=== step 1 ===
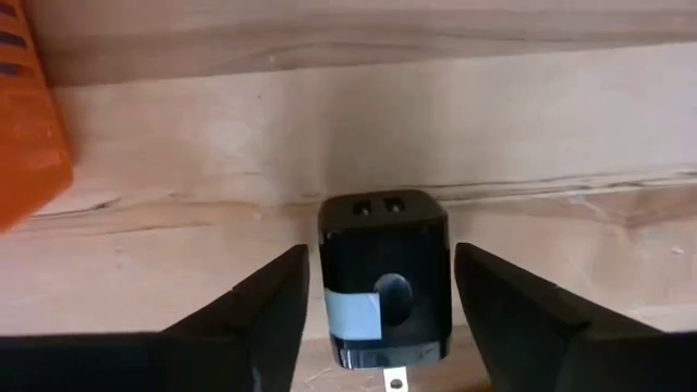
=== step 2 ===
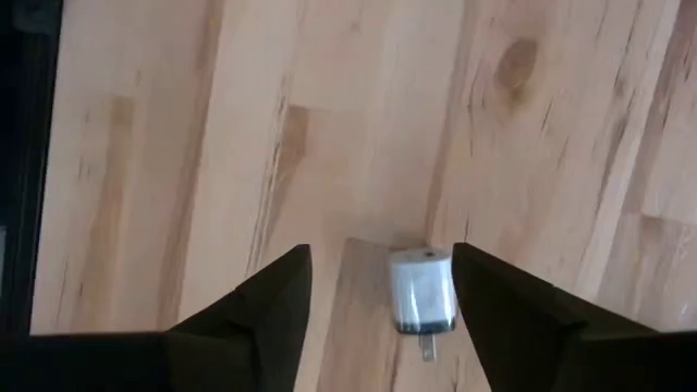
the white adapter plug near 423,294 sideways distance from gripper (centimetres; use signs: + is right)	+1.9
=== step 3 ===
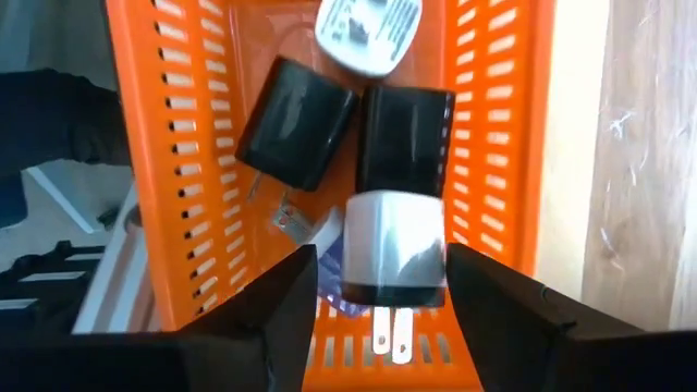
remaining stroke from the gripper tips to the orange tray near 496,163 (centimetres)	1.6
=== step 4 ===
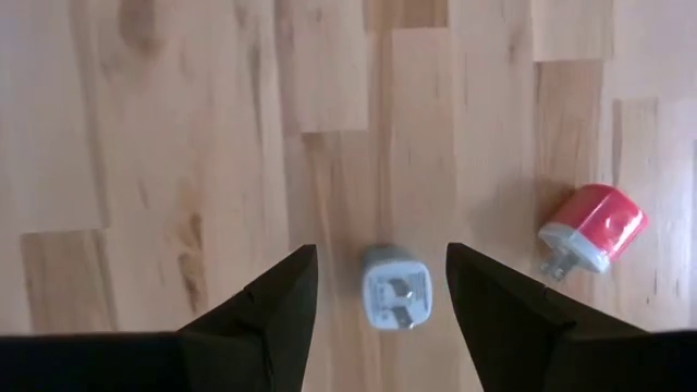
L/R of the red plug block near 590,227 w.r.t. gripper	right
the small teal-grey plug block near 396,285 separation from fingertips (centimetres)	4.8
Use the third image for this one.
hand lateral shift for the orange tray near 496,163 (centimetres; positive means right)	+3.5
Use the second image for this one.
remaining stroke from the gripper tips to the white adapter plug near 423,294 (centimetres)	3.8
